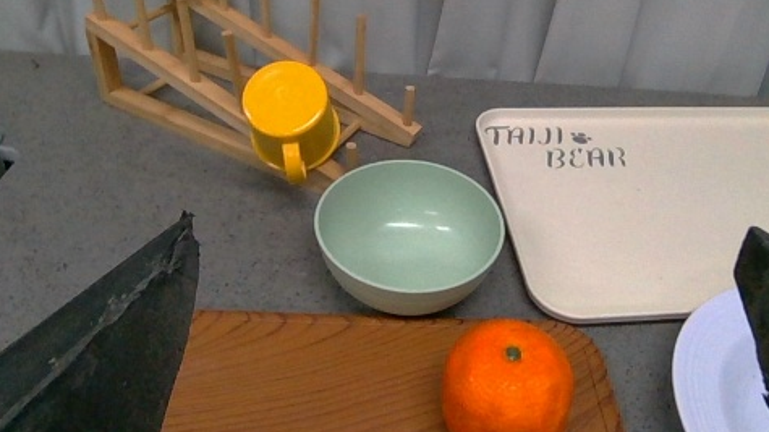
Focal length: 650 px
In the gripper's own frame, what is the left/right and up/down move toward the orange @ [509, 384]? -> 4.5 cm to the right, then 21.3 cm down
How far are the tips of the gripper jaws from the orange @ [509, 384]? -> 26.0 cm
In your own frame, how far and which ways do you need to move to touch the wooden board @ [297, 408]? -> 7.2 cm to the left, then 26.8 cm down, then 16.9 cm forward
